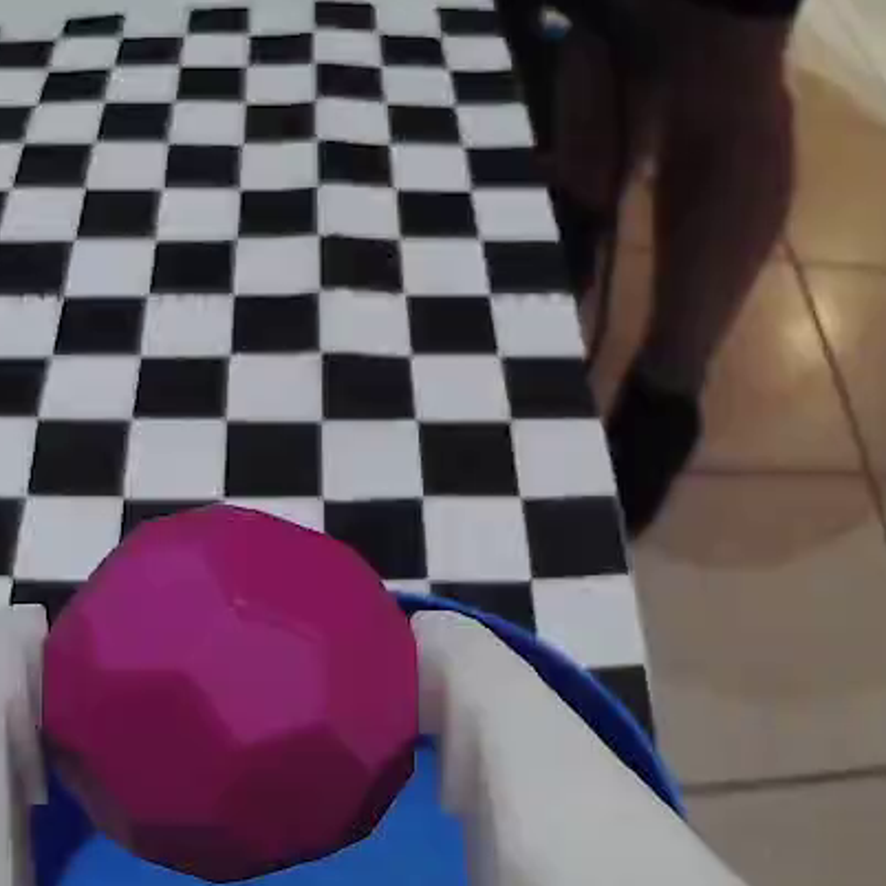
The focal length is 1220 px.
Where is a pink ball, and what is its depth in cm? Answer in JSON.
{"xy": [234, 660], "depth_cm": 10.8}
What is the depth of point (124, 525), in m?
0.24
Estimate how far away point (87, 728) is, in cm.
11.1
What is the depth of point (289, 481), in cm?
24.6
